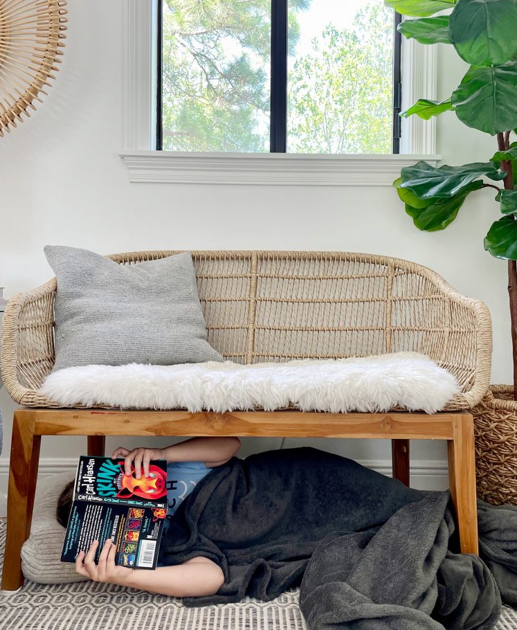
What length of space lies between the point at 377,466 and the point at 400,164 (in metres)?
1.04

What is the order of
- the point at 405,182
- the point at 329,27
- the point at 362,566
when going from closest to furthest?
1. the point at 362,566
2. the point at 405,182
3. the point at 329,27

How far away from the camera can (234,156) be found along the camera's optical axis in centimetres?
193

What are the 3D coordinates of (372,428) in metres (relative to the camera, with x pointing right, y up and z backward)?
(0.24, -0.24, -1.21)

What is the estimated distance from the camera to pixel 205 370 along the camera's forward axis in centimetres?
133

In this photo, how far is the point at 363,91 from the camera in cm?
213

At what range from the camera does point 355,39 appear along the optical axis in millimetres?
2131

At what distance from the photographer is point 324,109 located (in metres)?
2.14

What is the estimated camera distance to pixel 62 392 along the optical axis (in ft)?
3.99

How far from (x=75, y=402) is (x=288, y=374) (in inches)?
18.8

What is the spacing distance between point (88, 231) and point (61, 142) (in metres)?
0.32

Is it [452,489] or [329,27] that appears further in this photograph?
[329,27]

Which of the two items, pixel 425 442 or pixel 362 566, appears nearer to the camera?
pixel 362 566

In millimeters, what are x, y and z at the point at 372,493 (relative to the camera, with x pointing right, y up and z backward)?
(266, -418, -1312)

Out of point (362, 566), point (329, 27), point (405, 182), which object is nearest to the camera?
point (362, 566)

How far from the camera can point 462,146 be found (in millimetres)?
1963

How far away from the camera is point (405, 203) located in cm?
189

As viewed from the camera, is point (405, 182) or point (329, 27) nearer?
point (405, 182)

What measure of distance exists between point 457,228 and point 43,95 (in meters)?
1.49

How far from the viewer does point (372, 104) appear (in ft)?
6.96

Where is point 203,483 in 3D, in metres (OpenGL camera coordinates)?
(-0.13, -0.39, -1.31)

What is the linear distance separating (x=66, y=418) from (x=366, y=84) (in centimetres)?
163

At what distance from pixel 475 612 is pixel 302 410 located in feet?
1.65
